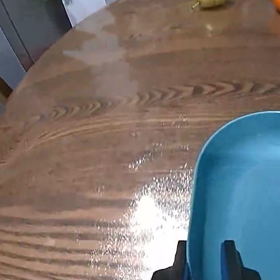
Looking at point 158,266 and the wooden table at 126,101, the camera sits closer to point 158,266.
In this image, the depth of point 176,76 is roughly 27.2 centimetres.
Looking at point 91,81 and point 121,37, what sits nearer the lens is point 91,81.
